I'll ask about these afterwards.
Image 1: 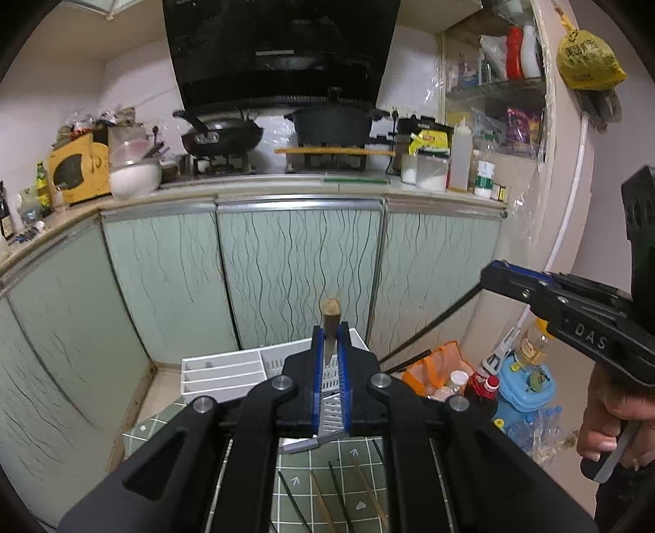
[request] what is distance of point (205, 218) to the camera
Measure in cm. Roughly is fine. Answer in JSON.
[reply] {"answer_cm": 62}
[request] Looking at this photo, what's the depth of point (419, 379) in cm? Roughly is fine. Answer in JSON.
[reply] {"answer_cm": 72}
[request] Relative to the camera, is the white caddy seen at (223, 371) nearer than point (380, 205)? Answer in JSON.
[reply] {"answer": true}
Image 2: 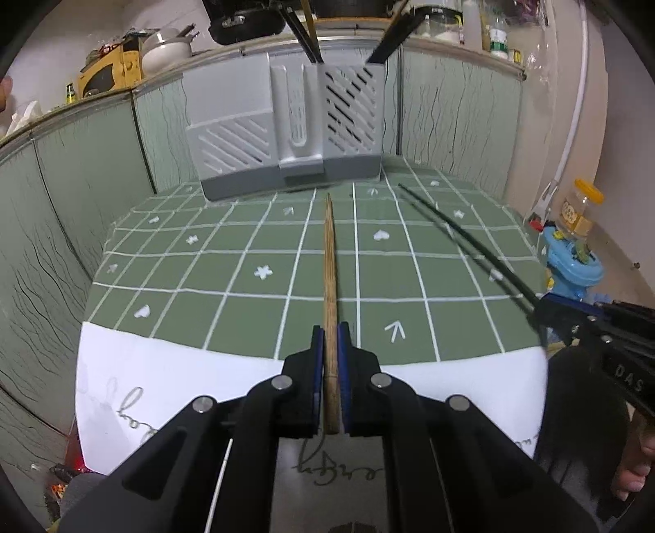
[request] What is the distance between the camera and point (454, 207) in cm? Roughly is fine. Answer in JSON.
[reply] {"answer_cm": 27}
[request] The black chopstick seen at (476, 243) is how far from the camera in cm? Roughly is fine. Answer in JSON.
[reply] {"answer_cm": 20}
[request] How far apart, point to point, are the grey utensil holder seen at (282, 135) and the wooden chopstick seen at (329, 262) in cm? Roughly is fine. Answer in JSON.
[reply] {"answer_cm": 18}
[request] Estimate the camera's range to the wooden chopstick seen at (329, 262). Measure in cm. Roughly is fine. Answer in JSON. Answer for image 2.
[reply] {"answer_cm": 18}
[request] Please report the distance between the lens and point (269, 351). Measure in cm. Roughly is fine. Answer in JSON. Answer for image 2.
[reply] {"answer_cm": 14}
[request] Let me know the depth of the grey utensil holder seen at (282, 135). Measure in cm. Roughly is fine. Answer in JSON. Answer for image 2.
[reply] {"answer_cm": 26}
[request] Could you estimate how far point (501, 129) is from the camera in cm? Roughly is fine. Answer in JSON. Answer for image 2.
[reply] {"answer_cm": 58}
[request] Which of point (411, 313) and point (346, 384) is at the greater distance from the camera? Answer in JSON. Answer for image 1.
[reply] {"answer": "point (411, 313)"}
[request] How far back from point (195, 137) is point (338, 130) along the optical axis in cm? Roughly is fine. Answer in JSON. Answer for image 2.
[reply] {"answer_cm": 4}
